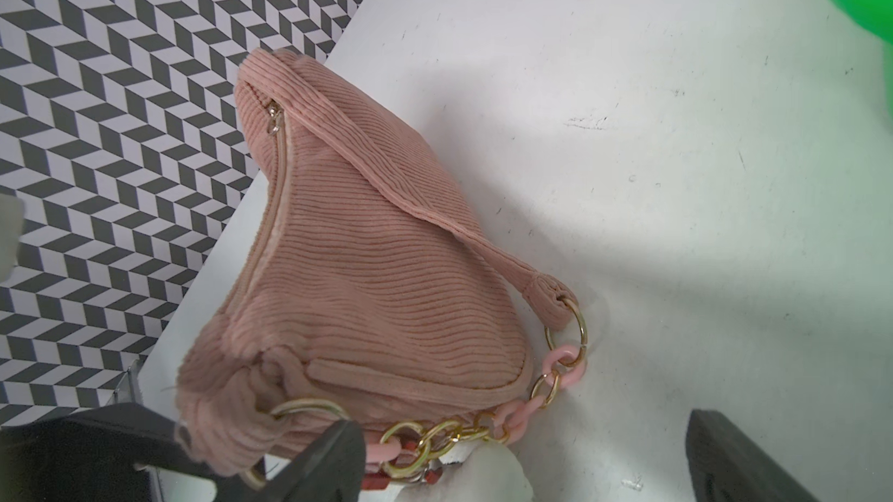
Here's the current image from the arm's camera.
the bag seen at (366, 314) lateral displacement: left 5 cm
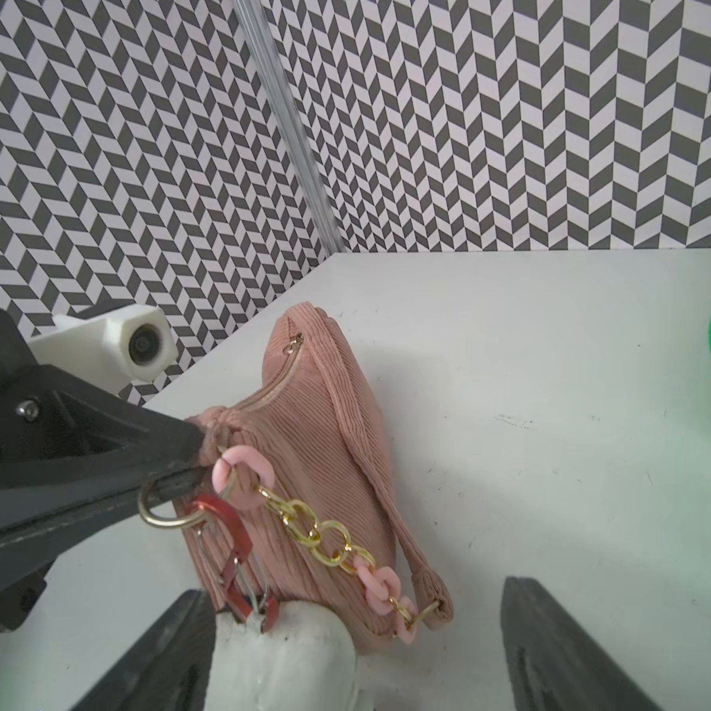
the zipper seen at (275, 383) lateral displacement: left 4 cm
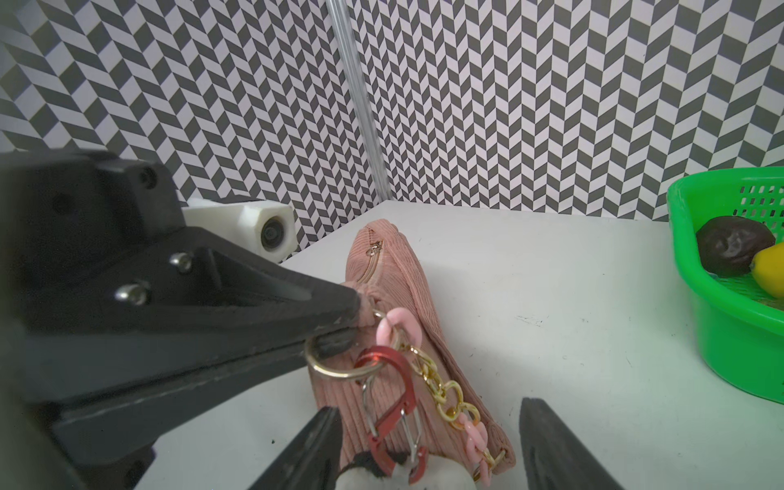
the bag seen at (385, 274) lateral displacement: left 2 cm
